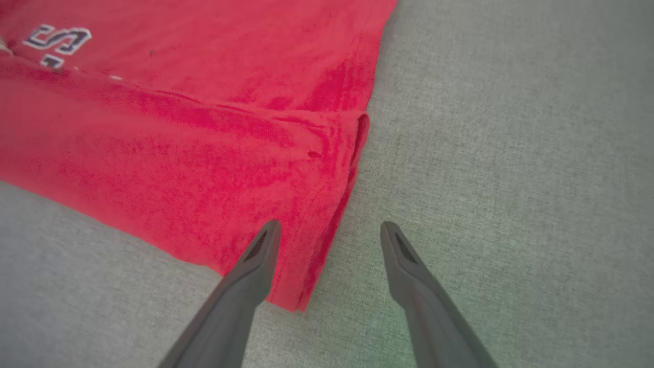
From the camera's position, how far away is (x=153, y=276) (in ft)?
0.461

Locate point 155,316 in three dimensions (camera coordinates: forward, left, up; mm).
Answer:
(136, 95, -74)

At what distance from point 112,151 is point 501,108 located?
0.240 meters

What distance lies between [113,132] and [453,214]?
20.6 cm

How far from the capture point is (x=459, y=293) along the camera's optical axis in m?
0.127

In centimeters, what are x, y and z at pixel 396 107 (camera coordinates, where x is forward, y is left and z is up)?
(15.7, -4.4, 4.7)

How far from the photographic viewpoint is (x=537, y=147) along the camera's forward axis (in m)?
0.147

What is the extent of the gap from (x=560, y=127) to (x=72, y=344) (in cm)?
32.3

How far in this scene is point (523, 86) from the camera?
0.161m

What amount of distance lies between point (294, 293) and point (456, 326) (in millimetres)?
83

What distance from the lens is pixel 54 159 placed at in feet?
0.492

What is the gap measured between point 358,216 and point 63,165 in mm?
184

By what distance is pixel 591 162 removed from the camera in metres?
0.144

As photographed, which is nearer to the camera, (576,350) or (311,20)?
(576,350)

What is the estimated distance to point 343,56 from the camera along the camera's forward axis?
154 mm

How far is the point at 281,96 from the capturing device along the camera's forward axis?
0.494 feet

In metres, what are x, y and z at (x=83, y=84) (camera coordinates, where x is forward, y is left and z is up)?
(0.163, 0.164, 0.066)

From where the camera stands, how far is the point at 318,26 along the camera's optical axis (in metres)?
0.167

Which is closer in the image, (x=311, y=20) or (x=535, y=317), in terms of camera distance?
(x=535, y=317)

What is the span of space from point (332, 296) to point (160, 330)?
0.097 meters
